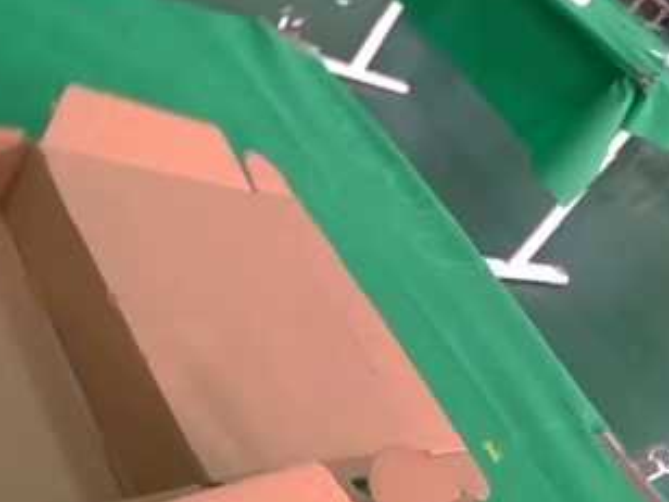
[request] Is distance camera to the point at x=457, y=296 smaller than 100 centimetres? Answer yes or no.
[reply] yes
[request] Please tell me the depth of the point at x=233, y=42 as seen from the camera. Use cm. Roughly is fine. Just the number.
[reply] 86
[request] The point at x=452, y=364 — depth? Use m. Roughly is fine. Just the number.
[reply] 0.63
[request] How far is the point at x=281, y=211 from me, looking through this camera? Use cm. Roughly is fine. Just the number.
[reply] 63
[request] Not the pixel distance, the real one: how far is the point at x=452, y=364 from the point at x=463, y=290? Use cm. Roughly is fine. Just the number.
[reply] 10
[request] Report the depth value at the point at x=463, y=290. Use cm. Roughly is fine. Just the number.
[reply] 72
